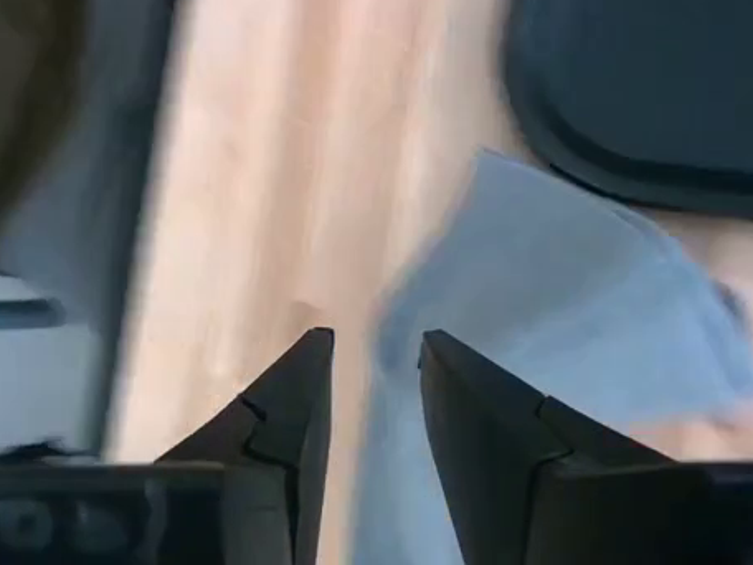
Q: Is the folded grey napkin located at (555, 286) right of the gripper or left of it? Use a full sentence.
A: Compared with the jaws, the folded grey napkin located at (555, 286) is off to the right.
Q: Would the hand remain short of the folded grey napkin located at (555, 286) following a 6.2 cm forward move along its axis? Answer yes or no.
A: yes
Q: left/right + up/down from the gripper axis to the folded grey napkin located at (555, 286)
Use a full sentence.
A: It's 8.1 cm right and 3.1 cm down in the gripper's frame.
